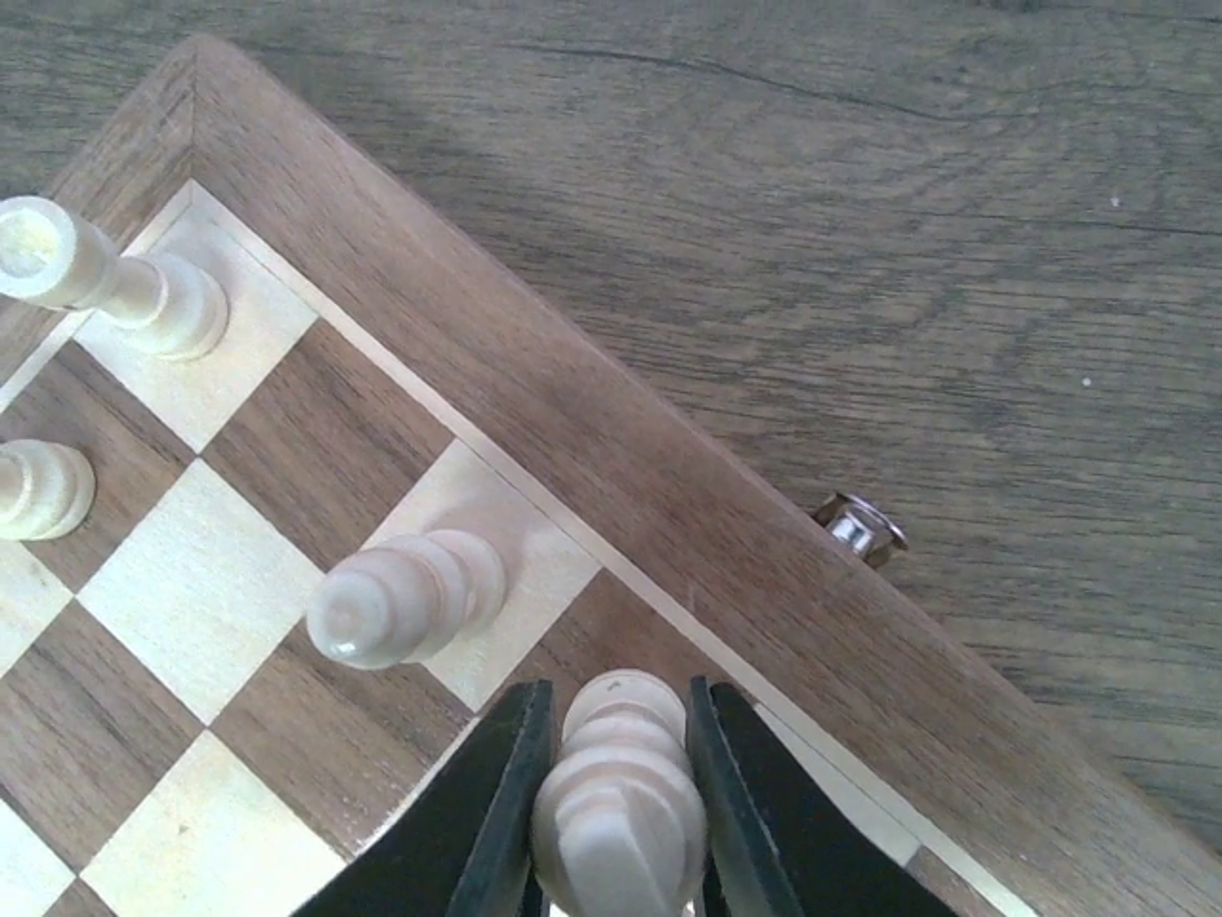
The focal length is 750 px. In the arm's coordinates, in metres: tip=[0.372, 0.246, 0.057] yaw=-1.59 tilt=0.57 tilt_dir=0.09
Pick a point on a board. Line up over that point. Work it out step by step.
Board: at (197, 765)
Where the gripper would land: (619, 727)
Offset right in the image ≈ -0.067 m
Offset up in the image ≈ -0.011 m
Image right, in the arm's axes = (cos(yaw), sin(yaw)) = (cos(-1.59), sin(-1.59)) = (-0.019, -1.000)
Image up, in the arm's axes = (-sin(yaw), cos(yaw)) = (1.000, -0.019)
Move = offset right × image right + offset up × image up = -0.067 × (-0.019, -1.000) + (-0.011) × (1.000, -0.019) = (-0.010, 0.067) m
New position = tip + move = (0.372, 0.246) + (-0.010, 0.067) = (0.362, 0.313) m
Length of the move = √((-0.010)² + 0.067²) = 0.068 m
Lined up already (within 0.02 m)? 0.068 ≥ 0.02, so no
